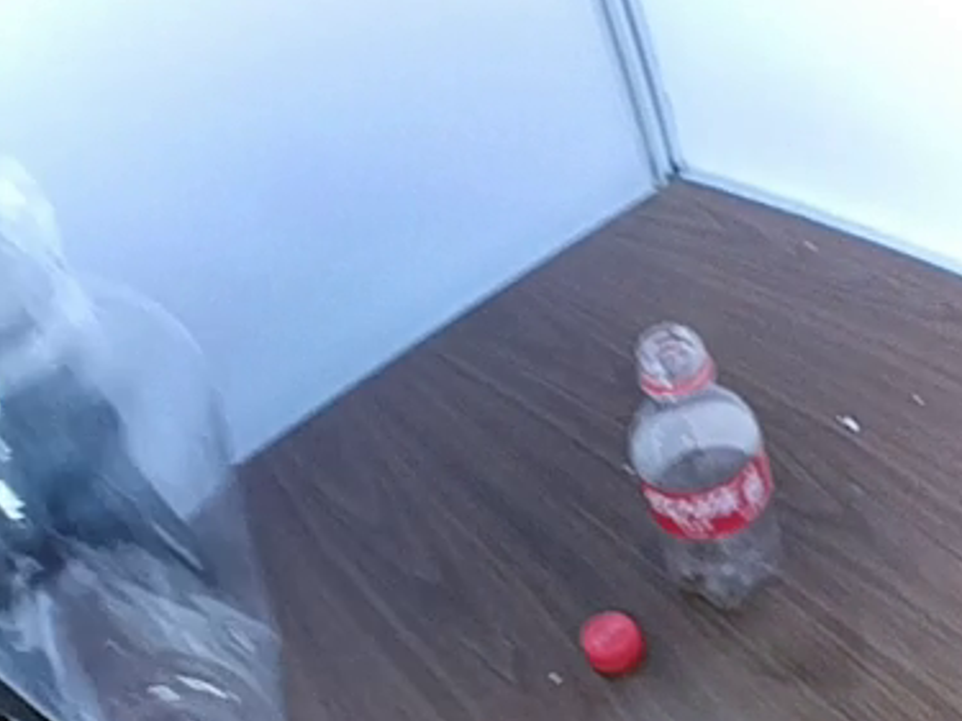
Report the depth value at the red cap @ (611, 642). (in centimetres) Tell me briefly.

The depth of the red cap @ (611, 642) is 44.1 centimetres.

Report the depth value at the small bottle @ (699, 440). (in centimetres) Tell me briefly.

The depth of the small bottle @ (699, 440) is 37.6 centimetres.

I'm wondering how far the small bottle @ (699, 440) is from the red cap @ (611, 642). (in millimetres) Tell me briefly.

The distance of the red cap @ (611, 642) from the small bottle @ (699, 440) is about 125 millimetres.

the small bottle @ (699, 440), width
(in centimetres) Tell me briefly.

The real-world width of the small bottle @ (699, 440) is close to 5.7 centimetres.

